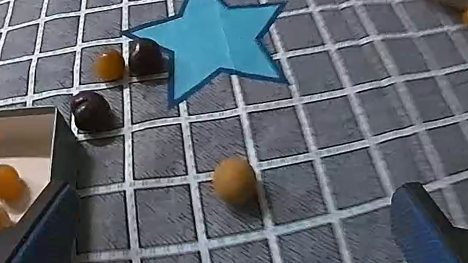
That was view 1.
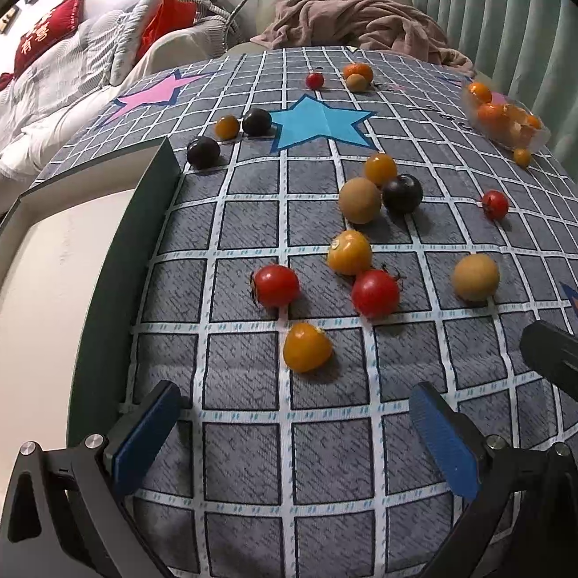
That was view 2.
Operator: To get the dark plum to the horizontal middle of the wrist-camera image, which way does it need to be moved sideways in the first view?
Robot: Right
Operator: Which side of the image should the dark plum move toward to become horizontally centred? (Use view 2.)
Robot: Left
